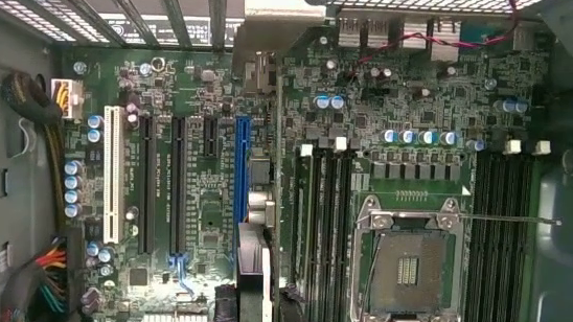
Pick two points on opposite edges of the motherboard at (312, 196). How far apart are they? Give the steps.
Real size: about 31.0 cm
Edge pixels: (67, 187), (532, 205)
Apparent size = sqrt((532 - 67)^2 + (205 - 187)^2) = 465 px
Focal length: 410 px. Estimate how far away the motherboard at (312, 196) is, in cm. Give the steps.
Depth = focal length * real size / apparent size = 410 * 31.0 / 465 = 27.3 cm
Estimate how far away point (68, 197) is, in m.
0.26
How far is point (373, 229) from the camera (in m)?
0.28
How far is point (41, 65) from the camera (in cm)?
24.4
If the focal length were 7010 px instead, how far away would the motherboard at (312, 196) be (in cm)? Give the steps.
Depth = focal length * real size / apparent size = 7010 * 31.0 / 465 = 467.3 cm
